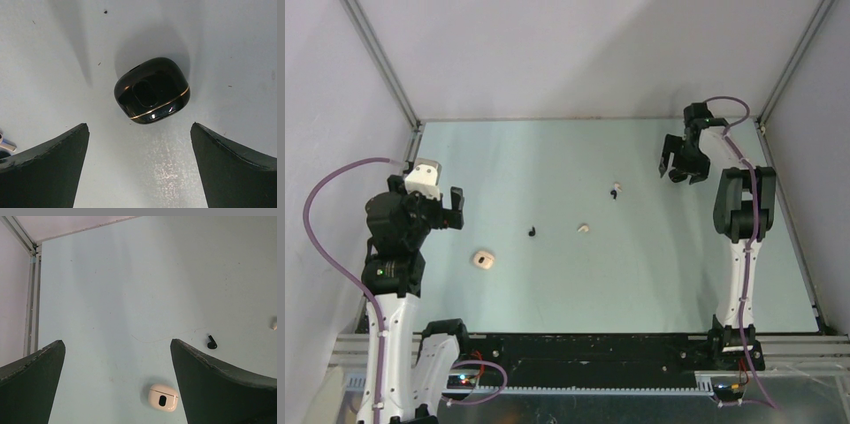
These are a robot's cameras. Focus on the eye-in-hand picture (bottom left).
The remaining forward travel before the fingers are even with the beige case @ x=163, y=397 is 30 mm.
The sideways correction needed to align the end effector with the beige case @ x=163, y=397 is 84 mm right.
